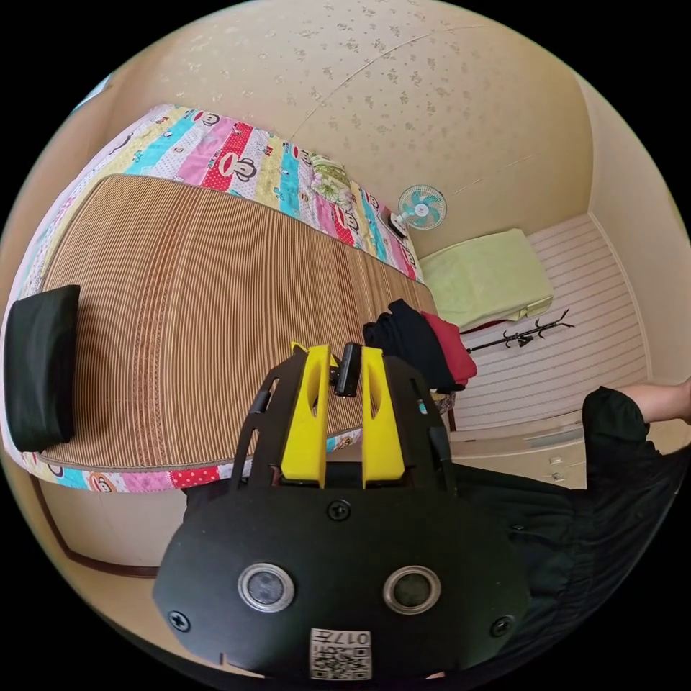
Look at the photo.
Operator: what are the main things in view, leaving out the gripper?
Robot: bed with woven mat, folded dark and red cloth, light green folded cloth, small fan, black rack with hooks
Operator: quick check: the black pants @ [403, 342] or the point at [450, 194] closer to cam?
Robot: black pants @ [403, 342]
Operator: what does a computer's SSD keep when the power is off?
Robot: stored files and data
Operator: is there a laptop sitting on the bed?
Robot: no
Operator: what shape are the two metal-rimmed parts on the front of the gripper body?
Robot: round
